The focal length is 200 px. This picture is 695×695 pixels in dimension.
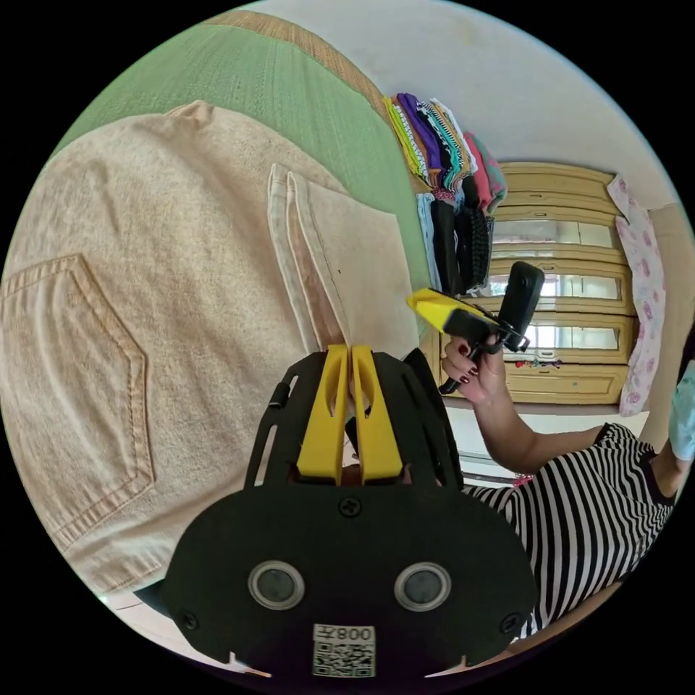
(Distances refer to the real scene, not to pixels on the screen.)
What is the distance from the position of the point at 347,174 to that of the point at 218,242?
1.085ft

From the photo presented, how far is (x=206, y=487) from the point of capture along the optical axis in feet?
0.411

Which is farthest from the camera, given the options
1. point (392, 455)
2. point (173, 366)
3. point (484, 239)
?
point (484, 239)

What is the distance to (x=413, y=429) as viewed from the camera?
74mm

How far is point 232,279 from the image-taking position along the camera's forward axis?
0.154 meters

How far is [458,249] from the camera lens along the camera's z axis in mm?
1025

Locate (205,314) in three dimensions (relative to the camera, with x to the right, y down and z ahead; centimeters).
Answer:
(-12.3, -3.3, 14.3)

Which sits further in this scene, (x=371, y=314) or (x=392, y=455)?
(x=371, y=314)

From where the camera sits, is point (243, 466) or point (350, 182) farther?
point (350, 182)

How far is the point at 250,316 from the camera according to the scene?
17.5cm

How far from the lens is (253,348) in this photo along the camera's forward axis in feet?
0.594

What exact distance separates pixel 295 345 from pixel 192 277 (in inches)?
4.85

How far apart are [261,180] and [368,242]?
8.35 inches

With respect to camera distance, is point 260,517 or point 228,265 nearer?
point 260,517

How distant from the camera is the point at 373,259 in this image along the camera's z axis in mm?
344

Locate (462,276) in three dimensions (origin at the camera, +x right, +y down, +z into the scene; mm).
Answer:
(664, -468, 1063)

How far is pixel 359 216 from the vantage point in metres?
0.300

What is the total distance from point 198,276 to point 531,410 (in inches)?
105.62

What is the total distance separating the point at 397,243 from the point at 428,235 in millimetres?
447

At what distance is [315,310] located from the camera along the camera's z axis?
23.1 cm

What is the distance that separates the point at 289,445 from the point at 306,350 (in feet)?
0.545

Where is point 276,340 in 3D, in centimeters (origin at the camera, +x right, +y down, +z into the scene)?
(-7.7, -1.4, 20.0)

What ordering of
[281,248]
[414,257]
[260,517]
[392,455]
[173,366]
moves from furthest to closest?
[414,257], [281,248], [173,366], [392,455], [260,517]
